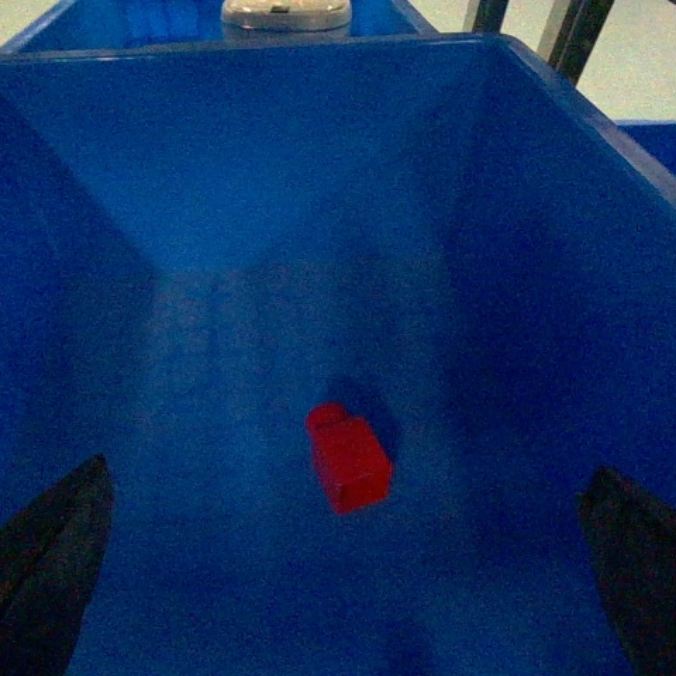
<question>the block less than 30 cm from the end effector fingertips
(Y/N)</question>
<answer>Y.</answer>
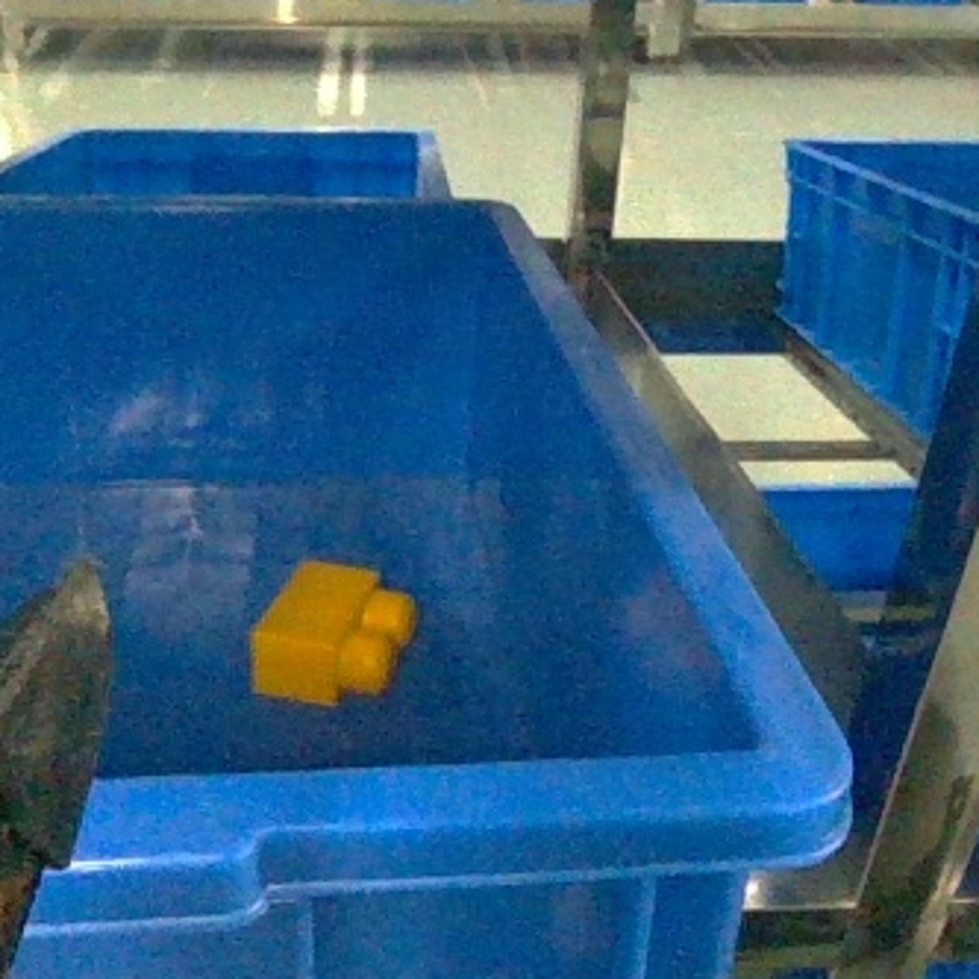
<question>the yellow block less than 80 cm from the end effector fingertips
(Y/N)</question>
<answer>Y.</answer>
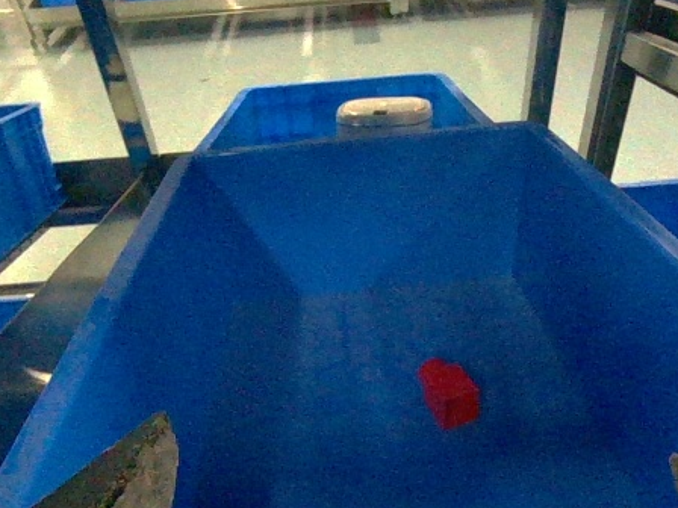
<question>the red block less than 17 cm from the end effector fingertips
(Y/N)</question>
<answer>N.</answer>
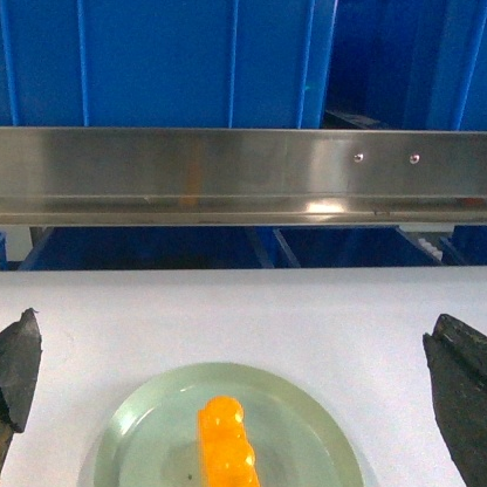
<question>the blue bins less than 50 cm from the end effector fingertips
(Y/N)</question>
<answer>Y.</answer>
